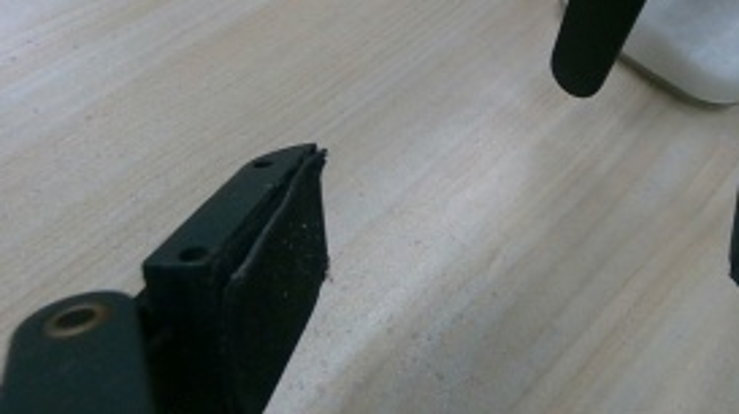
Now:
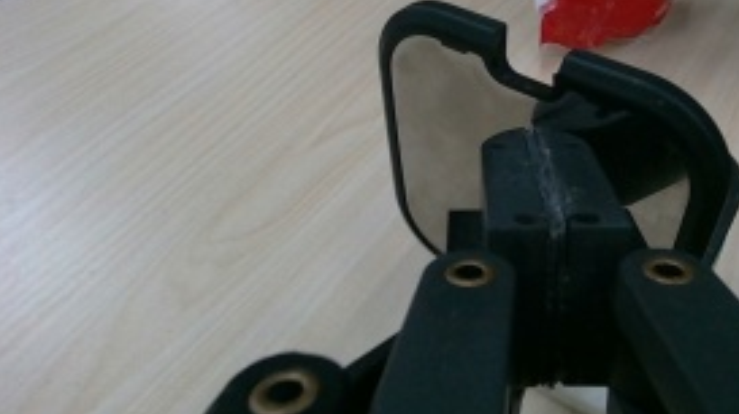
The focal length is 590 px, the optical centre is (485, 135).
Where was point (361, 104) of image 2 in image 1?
out of view
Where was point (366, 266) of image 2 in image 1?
out of view
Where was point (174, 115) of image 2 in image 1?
out of view
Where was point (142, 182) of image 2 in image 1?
out of view
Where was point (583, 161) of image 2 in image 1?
on the gripper
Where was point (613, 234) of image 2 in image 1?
on the gripper
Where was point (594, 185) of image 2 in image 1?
on the gripper
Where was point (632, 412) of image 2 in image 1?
on the gripper
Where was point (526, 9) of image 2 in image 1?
out of view
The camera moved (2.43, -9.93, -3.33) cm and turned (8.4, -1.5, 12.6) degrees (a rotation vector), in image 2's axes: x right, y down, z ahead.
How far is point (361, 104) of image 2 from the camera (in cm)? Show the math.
In image 1: out of view, so can't triangulate
Depth ≈ 33.3 cm
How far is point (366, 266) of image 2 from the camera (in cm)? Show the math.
In image 1: out of view, so can't triangulate
Depth ≈ 26.1 cm
